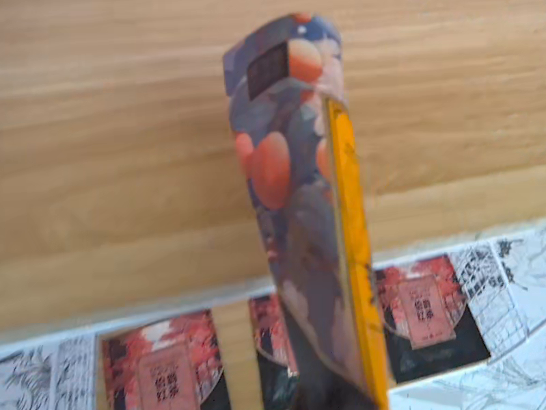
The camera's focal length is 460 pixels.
From the camera's viewpoint, is the point at (515, 181) closer in than the point at (384, 22)?
A. Yes B. No
A
Please identify which of the point at (182, 336) and the point at (15, 79) is nearest the camera.
A. the point at (15, 79) B. the point at (182, 336)
A
Looking at this photo, would you say the point at (462, 205) is nearer to the camera than the point at (116, 3)?
A. No B. Yes
B
depth of the point at (155, 133)
A. 16.9 cm B. 3.6 cm C. 36.5 cm D. 7.8 cm
A
Estimate the true distance between the point at (384, 22) and the point at (116, 3).
A. 25.5 cm B. 11.8 cm
B
